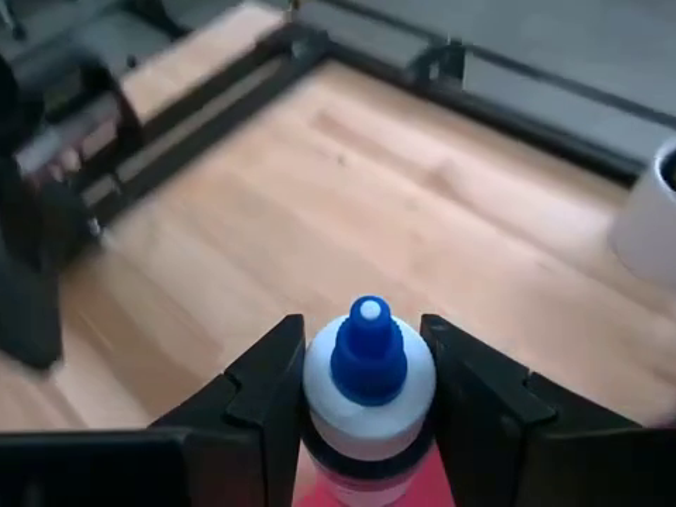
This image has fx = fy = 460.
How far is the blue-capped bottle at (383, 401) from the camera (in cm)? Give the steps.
Real size: about 2.3 cm
Endpoints: (307, 401), (431, 401)
Size in the image = 431 - 307 = 124 px
Depth = focal length * real size / size in the image = 460 * 2.3 / 124 = 8.5 cm
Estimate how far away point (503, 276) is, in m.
0.338
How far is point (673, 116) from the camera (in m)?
1.512
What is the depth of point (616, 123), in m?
1.525
